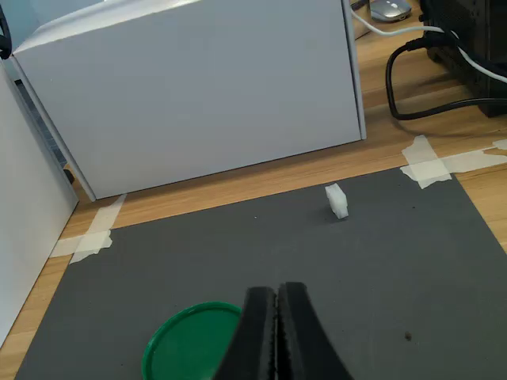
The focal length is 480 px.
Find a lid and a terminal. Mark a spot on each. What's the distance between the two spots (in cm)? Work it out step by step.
Lid: at (186, 343), depth ≈ 37.5 cm
Terminal: at (337, 200), depth ≈ 44.4 cm
Gap in the image plane ≈ 17.0 cm
Depth gap = 44.4 − 37.5 = 6.9 cm
Straight-line distance = √(gap in the image plane² + depth gap²) = √(17.0² + 6.9²) = 18.3 cm
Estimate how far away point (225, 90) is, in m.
0.528
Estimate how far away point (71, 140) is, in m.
0.562
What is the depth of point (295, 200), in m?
0.497
